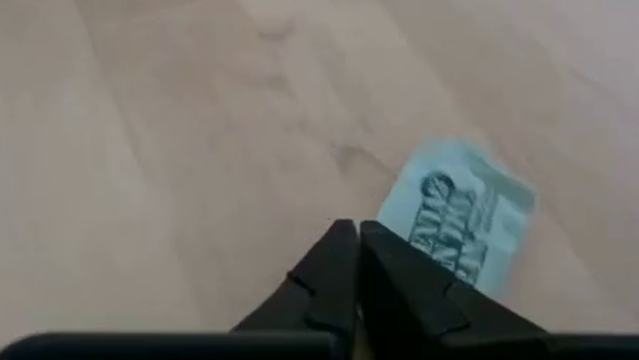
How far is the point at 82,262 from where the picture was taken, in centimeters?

10.0

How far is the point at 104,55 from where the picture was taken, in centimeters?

12.6

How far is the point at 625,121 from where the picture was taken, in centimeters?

15.0

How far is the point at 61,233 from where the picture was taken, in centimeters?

10.2

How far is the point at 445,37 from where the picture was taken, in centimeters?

15.4

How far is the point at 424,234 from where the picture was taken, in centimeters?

11.6

